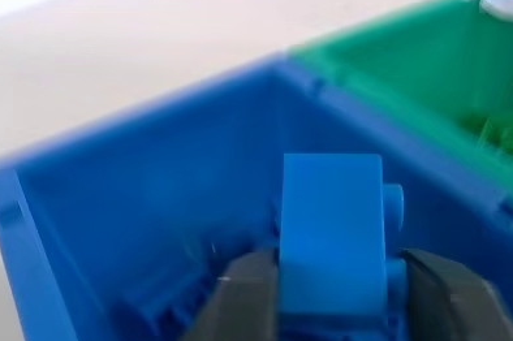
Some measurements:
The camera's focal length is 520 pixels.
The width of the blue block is 0.02 metres.
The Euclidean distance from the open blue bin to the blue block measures 0.10 metres.
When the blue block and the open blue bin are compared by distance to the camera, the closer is the blue block.
